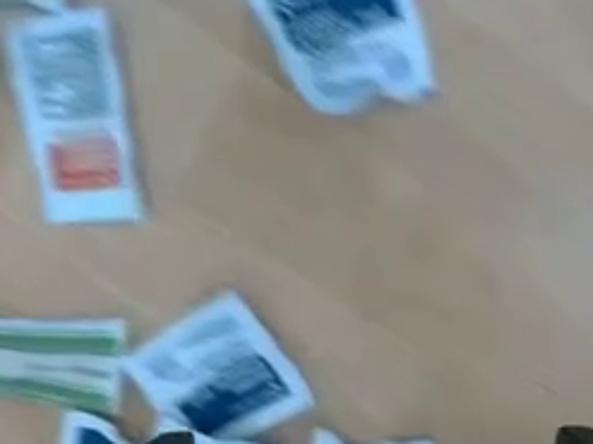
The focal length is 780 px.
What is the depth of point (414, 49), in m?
0.24
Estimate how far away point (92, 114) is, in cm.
24.1
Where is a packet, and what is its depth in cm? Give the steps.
Pixel: (332, 6)
Edges: (280, 55), (416, 9)
Span in the image = √((416 − 280)² + (55 − 9)²) = 144 px
Real span ≈ 4.3 cm
Depth = focal length × real span ÷ span in the image = 780 × 4.3 ÷ 144 = 23.3 cm
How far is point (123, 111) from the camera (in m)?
0.24
